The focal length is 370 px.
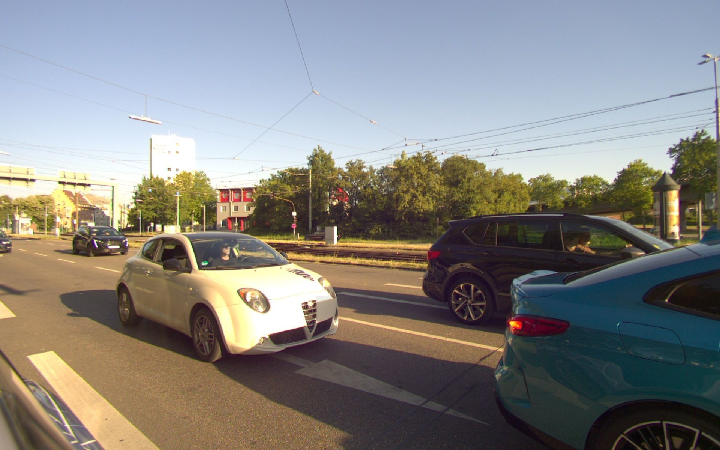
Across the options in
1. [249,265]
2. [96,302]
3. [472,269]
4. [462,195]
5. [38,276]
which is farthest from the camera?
[462,195]

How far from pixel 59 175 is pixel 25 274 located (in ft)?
91.8

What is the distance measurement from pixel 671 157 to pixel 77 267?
253ft

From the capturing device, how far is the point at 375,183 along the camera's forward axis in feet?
188

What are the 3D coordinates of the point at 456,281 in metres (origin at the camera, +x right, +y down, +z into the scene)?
(1.58, 0.88, 5.81)

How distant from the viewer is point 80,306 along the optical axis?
290 inches

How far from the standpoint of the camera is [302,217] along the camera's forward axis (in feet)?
216

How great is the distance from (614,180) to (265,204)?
6945cm

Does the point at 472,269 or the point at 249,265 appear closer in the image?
the point at 249,265

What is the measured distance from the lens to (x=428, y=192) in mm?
47937

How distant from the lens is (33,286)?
10.2 metres

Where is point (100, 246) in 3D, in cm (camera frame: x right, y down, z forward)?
(-1401, 121, 2063)

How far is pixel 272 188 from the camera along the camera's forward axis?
7020cm

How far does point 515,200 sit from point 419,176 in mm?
16354

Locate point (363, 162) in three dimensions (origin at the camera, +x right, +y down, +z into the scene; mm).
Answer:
(1403, -8952, 56774)

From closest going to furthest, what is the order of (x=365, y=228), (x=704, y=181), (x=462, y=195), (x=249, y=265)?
(x=249, y=265)
(x=462, y=195)
(x=365, y=228)
(x=704, y=181)

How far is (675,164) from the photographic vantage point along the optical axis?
5846cm

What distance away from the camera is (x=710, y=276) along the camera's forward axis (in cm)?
181

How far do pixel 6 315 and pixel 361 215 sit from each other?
46.0 meters

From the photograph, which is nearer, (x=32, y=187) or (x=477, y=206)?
(x=32, y=187)

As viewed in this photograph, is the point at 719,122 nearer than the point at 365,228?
Yes

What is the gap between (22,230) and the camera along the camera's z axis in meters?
62.8

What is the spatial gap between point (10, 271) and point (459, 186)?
140 feet
